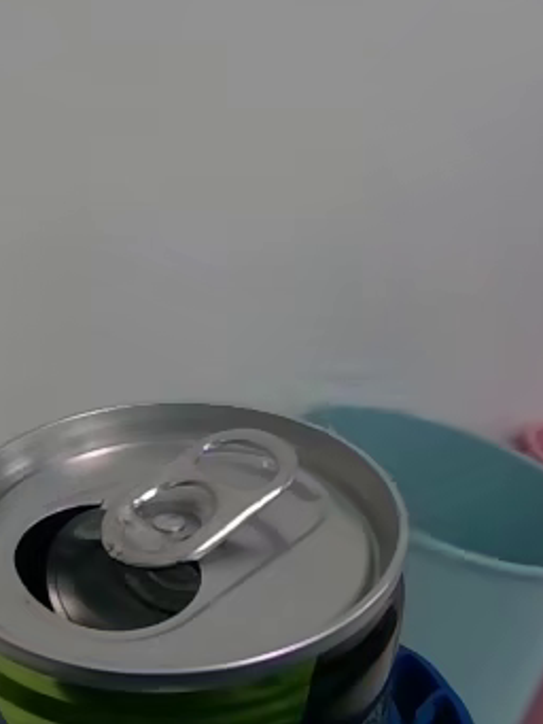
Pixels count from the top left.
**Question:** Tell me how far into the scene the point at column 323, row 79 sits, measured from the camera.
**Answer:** roughly 40.3 centimeters

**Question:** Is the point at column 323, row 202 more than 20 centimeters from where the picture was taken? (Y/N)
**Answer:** Y

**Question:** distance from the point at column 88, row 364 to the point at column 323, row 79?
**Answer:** roughly 17.6 centimeters

